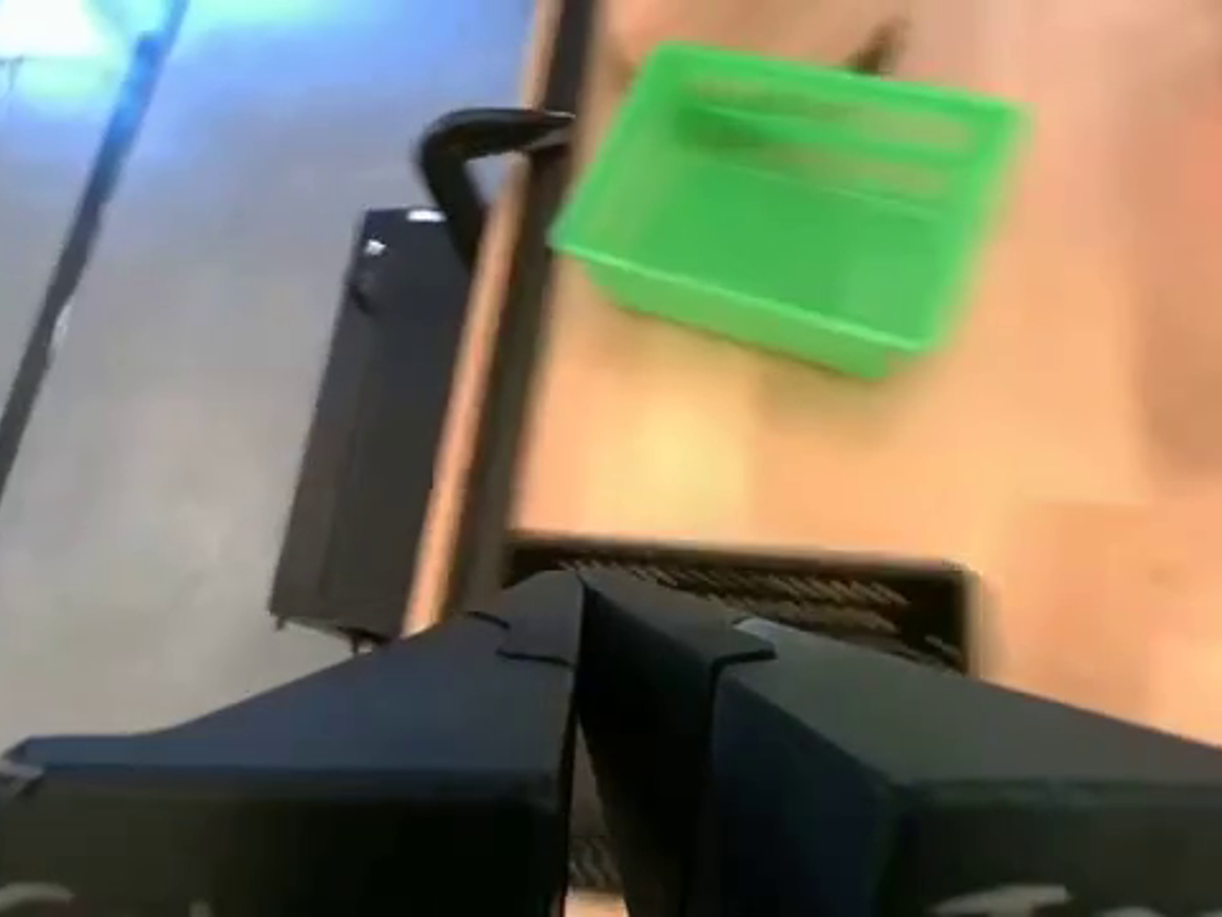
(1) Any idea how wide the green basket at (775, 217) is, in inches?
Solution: About 6.7 in.
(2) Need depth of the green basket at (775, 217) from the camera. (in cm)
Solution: About 41.5 cm.
